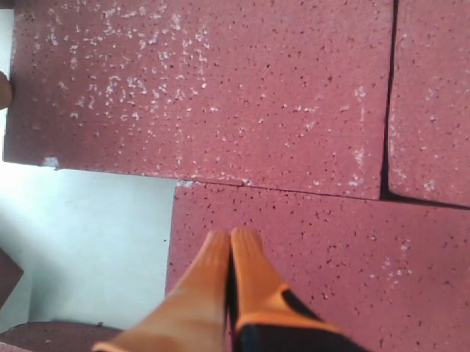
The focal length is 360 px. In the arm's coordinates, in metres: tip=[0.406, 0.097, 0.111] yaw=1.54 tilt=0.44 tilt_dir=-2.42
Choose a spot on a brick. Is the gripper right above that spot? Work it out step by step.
Brick: pixel (429, 108)
Where the gripper would land: (275, 215)
Offset right in the image ≈ 0.073 m
Offset up in the image ≈ 0.057 m
Image right, in the arm's axes = (cos(yaw), sin(yaw)) = (cos(1.54), sin(1.54)) = (0.031, 1.000)
Image up, in the arm's axes = (-sin(yaw), cos(yaw)) = (-1.000, 0.031)
Move = offset right * image right + offset up * image up = 0.073 * (0.031, 1.000) + 0.057 * (-1.000, 0.031) = (-0.055, 0.075) m
New position = tip + move = (0.406, 0.097) + (-0.055, 0.075) = (0.351, 0.172) m
Distance to move = sqrt((-0.055)^2 + 0.075^2) = 0.093 m
Lined up (within 0.02 m)? 0.093 >= 0.02, so no
